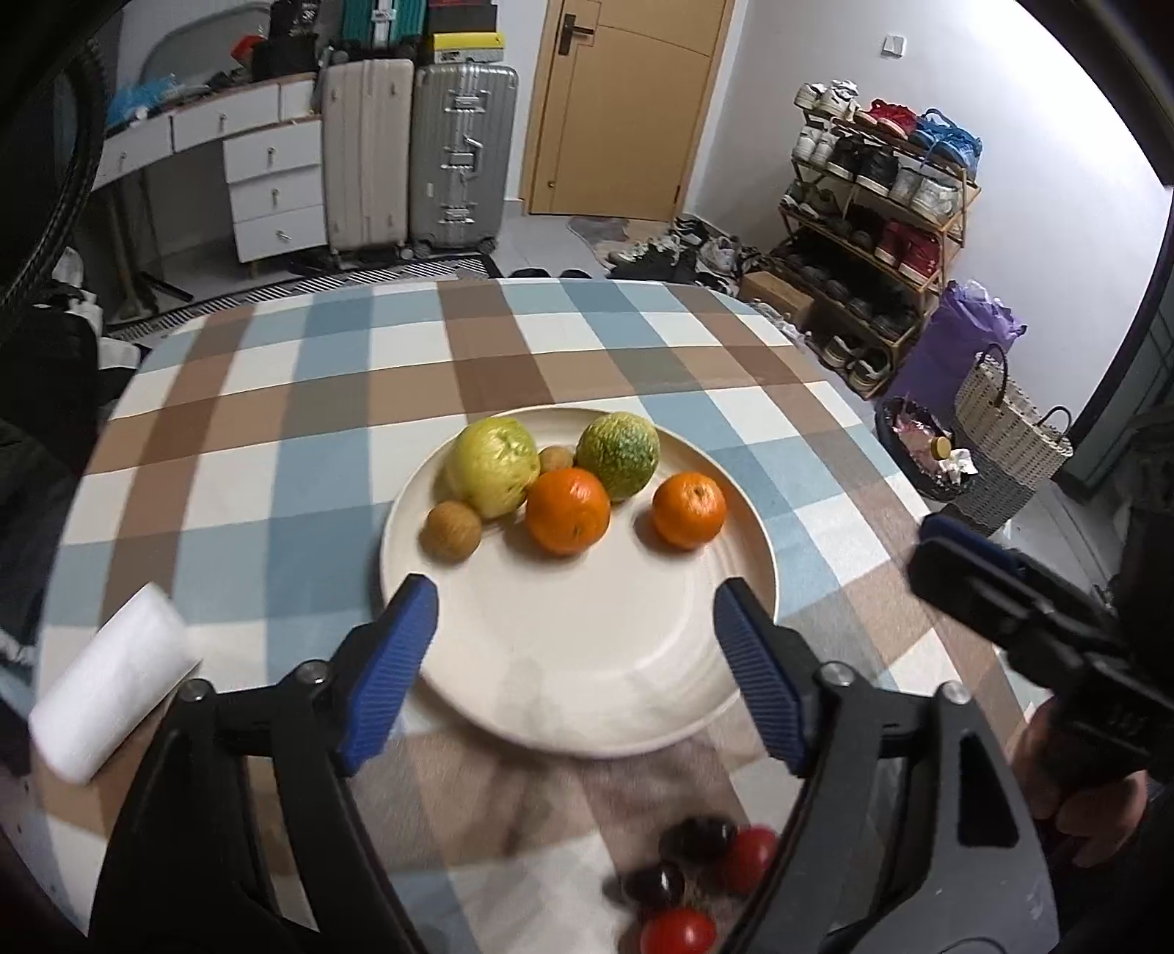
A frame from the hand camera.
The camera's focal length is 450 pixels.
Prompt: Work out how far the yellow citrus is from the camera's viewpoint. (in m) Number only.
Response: 0.210

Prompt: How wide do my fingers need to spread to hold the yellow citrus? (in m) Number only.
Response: 0.043

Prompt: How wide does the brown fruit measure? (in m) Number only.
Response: 0.029

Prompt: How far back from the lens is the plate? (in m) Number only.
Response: 0.186

